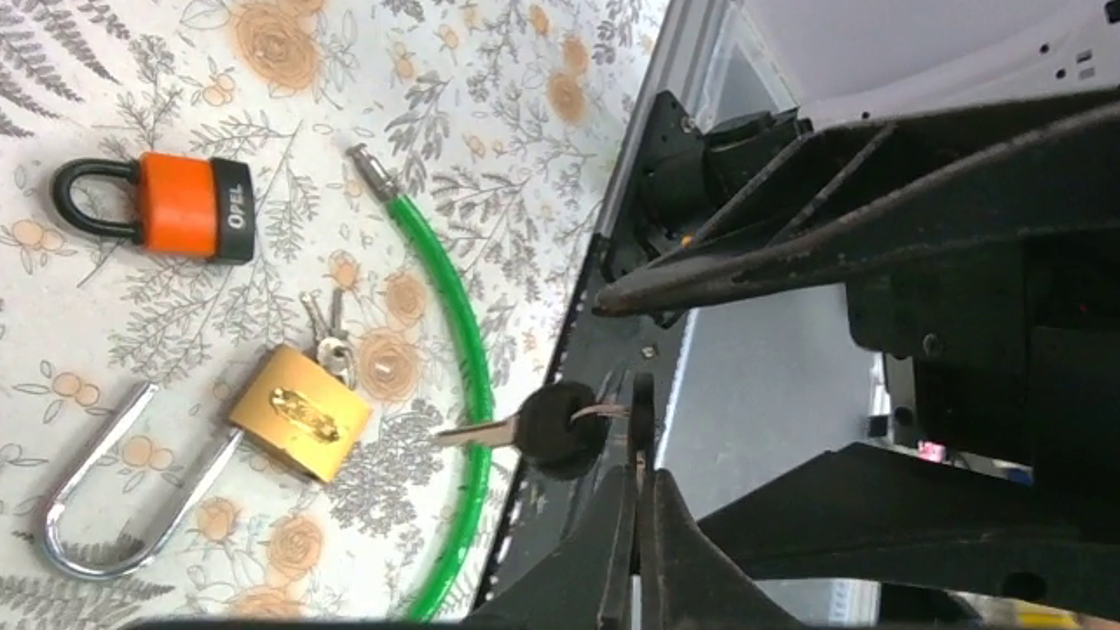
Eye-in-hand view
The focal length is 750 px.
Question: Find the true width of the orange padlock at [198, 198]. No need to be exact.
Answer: About 4 cm.

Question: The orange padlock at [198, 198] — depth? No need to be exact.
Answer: About 32 cm.

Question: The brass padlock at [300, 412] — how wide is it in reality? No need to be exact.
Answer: About 6 cm.

